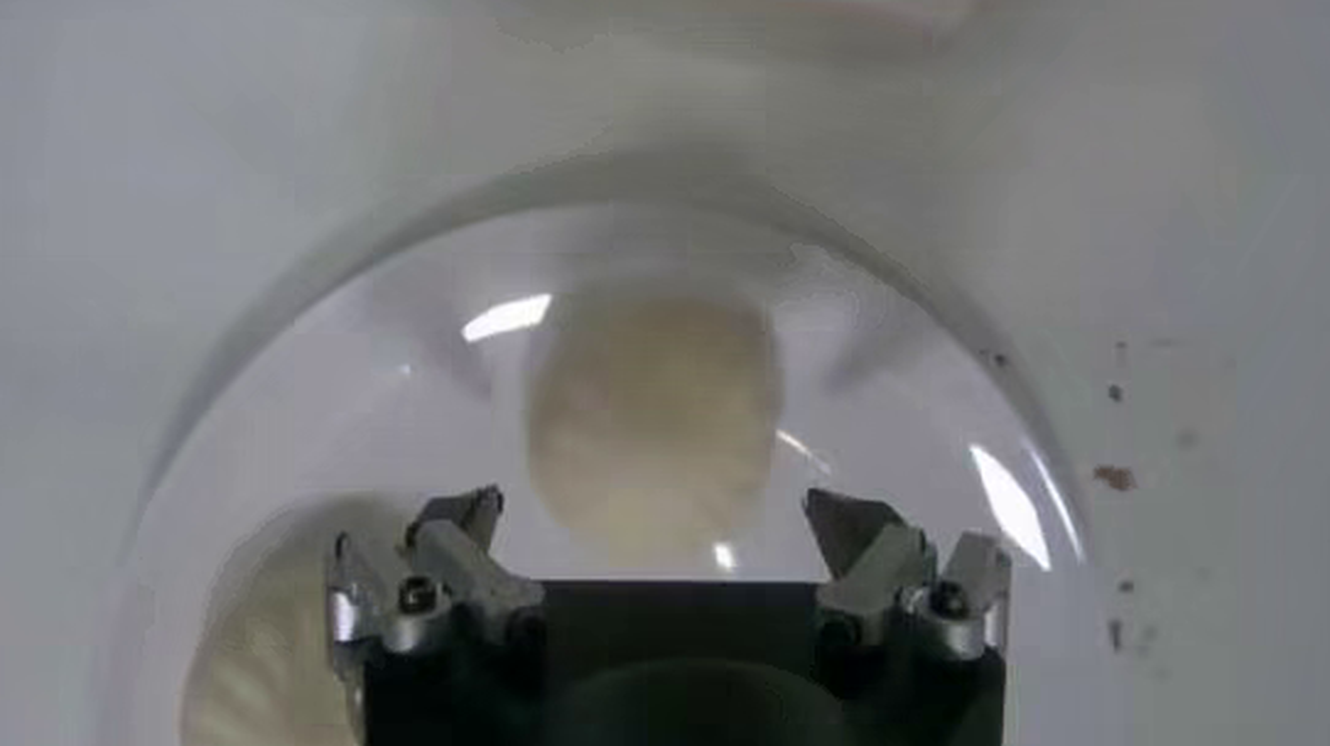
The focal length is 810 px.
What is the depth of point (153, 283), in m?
0.273
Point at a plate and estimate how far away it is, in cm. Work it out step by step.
Position in the image: (376, 403)
Edges: (160, 484), (1055, 481)
Size in the image = sqrt((1055 - 160)^2 + (484 - 481)^2) = 895 px
Actual size ≈ 28.8 cm
Depth = focal length * actual size / size in the image = 810 * 28.8 / 895 = 26.1 cm
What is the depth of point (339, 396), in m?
0.260
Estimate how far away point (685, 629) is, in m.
0.153
